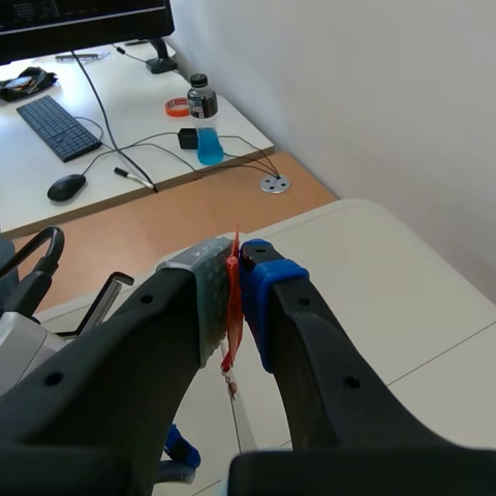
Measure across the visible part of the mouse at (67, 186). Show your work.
Physical size ≈ 8.6 cm
Endpoints: (54, 200), (79, 175)
Size in pixels = √((79 - 54)² + (200 - 175)²) = 35 px
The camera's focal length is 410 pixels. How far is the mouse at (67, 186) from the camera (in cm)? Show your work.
Depth = focal length · physical size / size in pixels = 410 · 8.6 / 35 = 100.7 cm
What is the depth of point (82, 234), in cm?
88.9
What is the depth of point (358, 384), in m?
0.07
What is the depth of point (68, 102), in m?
1.30
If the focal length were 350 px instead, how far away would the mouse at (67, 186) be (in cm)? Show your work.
Depth = focal length · physical size / size in pixels = 350 · 8.6 / 35 = 86.0 cm
